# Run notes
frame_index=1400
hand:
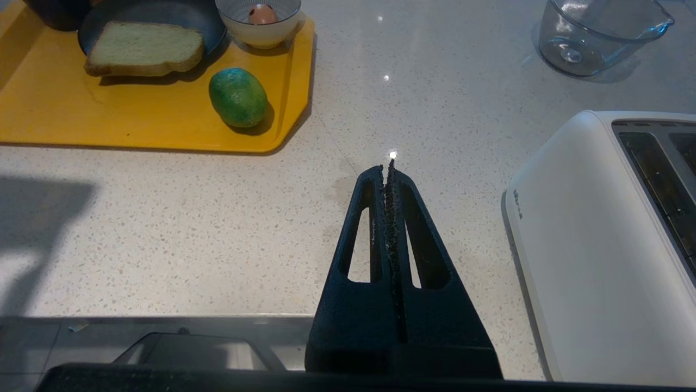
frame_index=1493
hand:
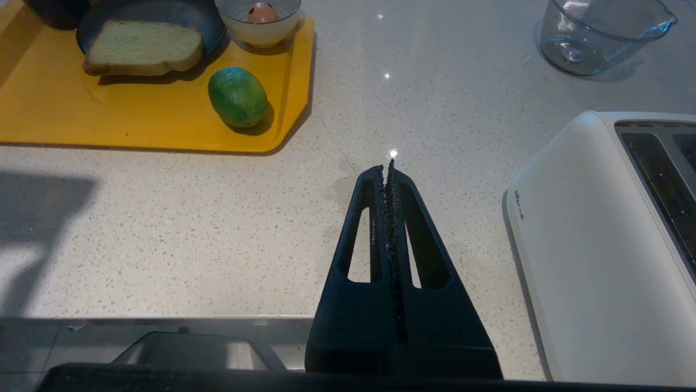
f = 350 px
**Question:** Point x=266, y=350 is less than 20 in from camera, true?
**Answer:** yes

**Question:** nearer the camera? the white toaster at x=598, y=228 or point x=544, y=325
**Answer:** The closer one is the white toaster at x=598, y=228.

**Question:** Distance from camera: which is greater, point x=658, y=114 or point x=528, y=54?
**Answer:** Point x=528, y=54, it's more distant.

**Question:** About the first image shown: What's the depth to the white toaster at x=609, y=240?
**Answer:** Somewhere near 9.6 in.

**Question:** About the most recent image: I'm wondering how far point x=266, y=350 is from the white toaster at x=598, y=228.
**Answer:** Just about 11.2 in.

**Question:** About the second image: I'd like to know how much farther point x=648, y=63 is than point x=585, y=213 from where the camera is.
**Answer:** I'd say 10.2 in.

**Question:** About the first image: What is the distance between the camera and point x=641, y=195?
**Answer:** Depth: 9.3 in.

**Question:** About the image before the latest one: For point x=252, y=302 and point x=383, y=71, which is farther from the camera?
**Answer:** Point x=383, y=71.

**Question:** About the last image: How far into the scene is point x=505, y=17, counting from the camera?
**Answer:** 22.2 in or so.

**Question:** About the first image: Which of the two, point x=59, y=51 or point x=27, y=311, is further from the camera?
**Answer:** point x=59, y=51

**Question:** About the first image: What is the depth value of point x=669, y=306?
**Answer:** Its depth is about 8.0 in.

